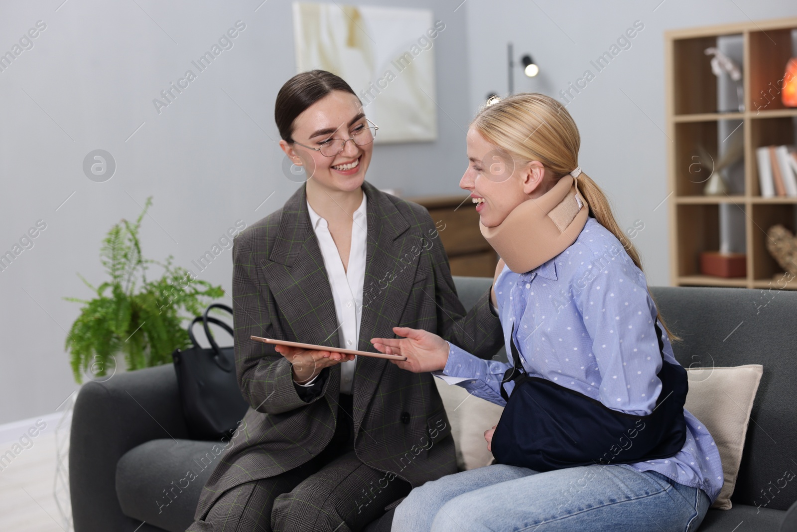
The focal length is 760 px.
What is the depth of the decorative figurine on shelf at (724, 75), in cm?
382.2
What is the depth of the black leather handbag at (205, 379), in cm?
222.3
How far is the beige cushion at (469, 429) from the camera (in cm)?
190.1
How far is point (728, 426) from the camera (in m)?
1.617
